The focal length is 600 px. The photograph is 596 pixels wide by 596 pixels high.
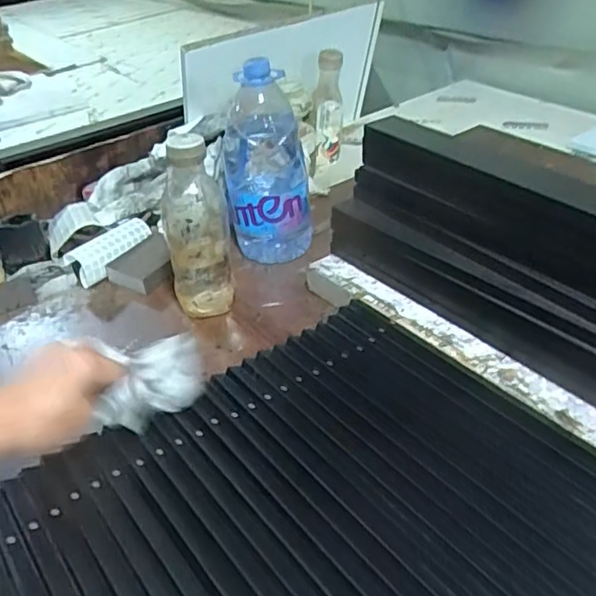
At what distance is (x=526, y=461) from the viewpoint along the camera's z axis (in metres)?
0.467

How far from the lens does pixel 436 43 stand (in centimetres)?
136.2

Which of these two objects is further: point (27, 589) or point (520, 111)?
point (520, 111)

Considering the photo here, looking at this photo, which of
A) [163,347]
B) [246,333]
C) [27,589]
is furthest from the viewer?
[246,333]

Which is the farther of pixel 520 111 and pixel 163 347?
pixel 520 111

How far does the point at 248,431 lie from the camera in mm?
514

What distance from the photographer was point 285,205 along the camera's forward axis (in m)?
0.740

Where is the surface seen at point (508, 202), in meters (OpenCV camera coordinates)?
(0.171, -0.078, 0.484)

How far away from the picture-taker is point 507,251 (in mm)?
518

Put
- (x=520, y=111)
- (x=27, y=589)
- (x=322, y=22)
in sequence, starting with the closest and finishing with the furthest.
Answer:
(x=27, y=589) → (x=322, y=22) → (x=520, y=111)

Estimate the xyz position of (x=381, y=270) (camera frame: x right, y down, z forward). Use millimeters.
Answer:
(94, -31, 671)

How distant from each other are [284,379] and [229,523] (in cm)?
15.2

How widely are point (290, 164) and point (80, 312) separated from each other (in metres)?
0.319

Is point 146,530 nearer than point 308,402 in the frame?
Yes

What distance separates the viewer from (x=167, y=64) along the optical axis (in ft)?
5.110

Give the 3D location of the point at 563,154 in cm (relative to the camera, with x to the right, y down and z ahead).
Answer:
(43.3, -23.5, 97.1)

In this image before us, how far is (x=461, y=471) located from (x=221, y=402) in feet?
0.702

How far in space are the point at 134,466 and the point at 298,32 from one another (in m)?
0.704

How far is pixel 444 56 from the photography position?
1324 mm

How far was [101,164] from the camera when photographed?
962mm

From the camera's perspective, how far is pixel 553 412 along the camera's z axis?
0.503m

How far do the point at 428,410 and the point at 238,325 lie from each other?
26.9 centimetres

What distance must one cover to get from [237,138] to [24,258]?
14.20 inches
